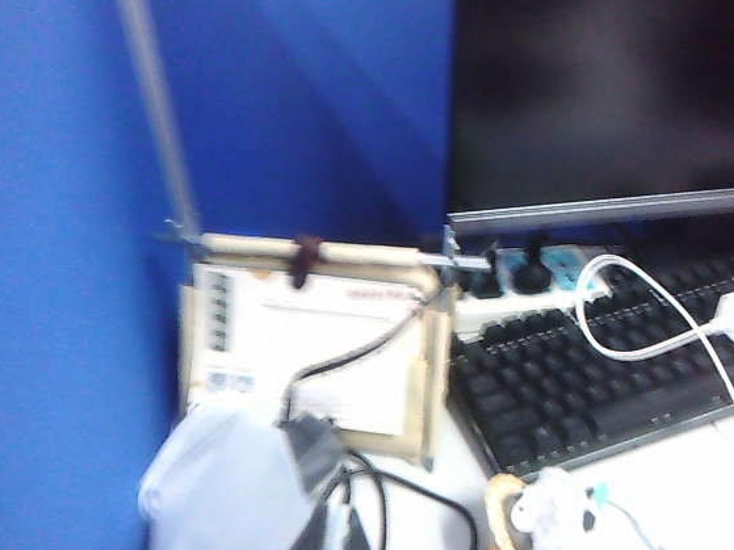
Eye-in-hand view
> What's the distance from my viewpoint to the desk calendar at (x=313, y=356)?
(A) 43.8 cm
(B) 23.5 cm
(A)
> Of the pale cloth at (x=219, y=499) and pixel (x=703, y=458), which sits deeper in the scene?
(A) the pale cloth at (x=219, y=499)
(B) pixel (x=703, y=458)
(B)
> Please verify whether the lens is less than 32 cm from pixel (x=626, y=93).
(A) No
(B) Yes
(A)
